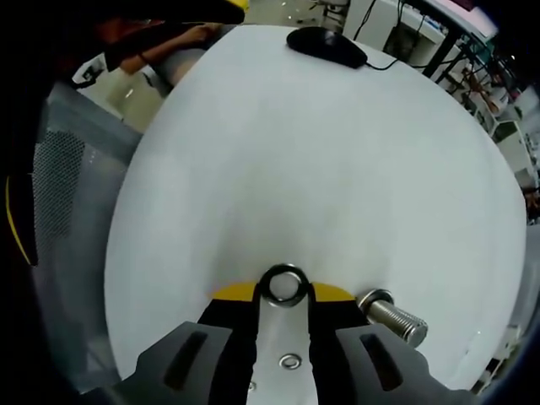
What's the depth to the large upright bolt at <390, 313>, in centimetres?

8.0 cm

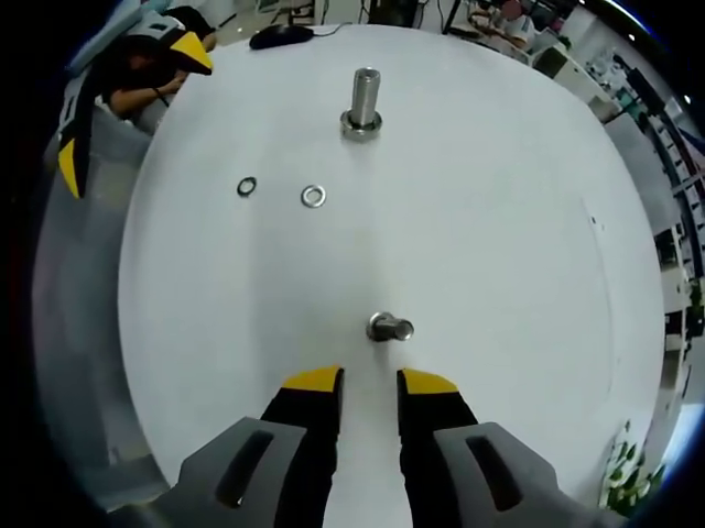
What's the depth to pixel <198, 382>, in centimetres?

12.8 cm

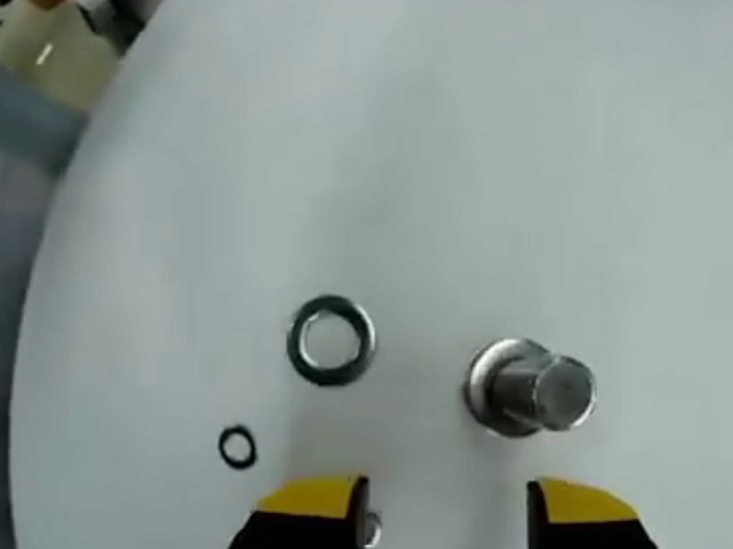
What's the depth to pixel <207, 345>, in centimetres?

17.0 cm

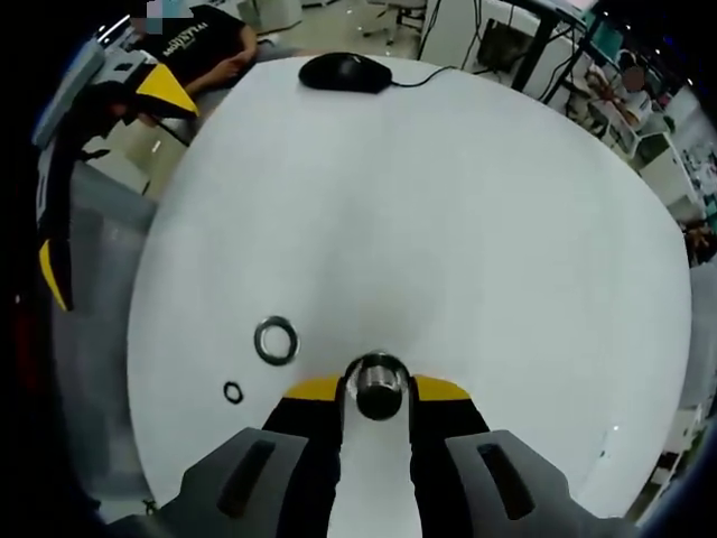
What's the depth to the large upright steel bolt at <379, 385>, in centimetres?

8.9 cm

